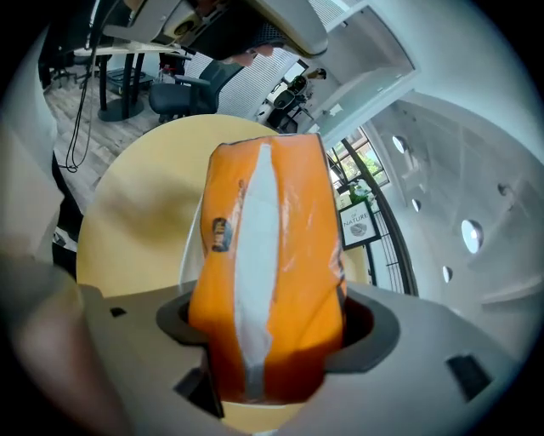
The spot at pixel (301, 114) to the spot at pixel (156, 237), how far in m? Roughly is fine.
Approximately 4.1 m.
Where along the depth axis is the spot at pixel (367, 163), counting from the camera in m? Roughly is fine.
Approximately 4.1 m.
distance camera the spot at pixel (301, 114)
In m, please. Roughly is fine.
Approximately 3.0 m.
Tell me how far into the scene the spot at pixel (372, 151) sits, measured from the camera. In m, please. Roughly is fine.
Approximately 3.6 m.
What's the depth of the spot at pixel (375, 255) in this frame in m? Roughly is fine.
Approximately 4.1 m.
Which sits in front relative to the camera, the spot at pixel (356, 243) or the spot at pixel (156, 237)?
The spot at pixel (156, 237).
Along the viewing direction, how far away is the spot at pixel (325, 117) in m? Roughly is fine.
Approximately 1.6 m.
